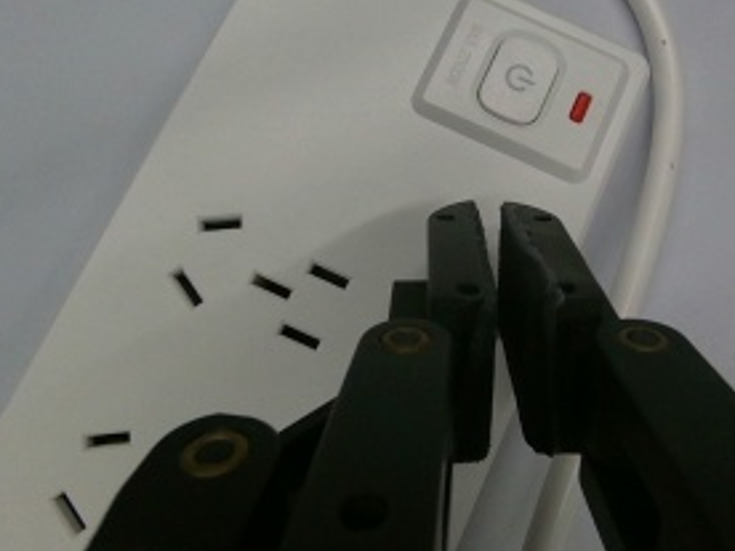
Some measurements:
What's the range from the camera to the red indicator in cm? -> 12cm.
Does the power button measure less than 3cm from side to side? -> Yes.
